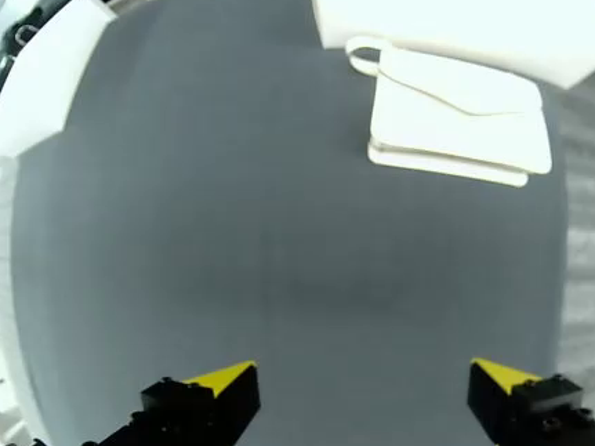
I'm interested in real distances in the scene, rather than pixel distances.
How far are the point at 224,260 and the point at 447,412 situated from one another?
0.331m

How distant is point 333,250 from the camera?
1.044 feet

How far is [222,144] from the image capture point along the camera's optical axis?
0.365 m

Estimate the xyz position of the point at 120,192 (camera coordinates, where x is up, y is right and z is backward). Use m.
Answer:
(0.054, -0.281, -0.400)

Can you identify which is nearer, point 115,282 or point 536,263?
point 536,263

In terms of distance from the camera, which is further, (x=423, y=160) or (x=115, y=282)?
(x=115, y=282)

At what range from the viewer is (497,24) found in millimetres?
229

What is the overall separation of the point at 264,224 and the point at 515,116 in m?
0.307

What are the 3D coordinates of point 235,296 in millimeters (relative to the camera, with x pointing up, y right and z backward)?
(-84, -76, -338)

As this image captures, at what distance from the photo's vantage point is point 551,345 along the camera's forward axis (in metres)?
0.242

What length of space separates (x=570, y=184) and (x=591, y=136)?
110 millimetres

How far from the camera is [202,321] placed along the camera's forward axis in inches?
13.59

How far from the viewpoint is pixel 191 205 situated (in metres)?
0.365

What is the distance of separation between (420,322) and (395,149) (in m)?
0.192

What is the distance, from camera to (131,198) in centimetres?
39.2

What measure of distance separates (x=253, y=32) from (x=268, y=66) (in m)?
0.087

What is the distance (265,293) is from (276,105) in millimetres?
230

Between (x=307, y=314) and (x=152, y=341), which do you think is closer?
(x=307, y=314)

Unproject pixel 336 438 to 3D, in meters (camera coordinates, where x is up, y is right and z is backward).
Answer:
(-0.266, 0.035, -0.292)

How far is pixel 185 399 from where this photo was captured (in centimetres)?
7.1

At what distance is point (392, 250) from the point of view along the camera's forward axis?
0.998ft
